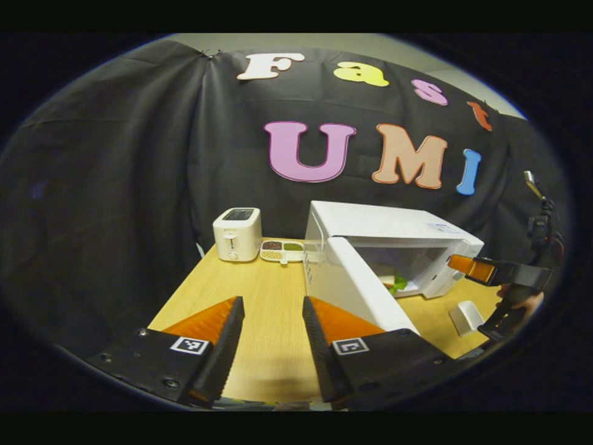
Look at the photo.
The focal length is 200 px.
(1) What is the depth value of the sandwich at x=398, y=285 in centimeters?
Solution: Approximately 45.0 centimeters
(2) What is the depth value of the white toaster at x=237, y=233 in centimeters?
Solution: Approximately 54.8 centimeters
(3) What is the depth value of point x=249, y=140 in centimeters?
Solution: Approximately 64.5 centimeters
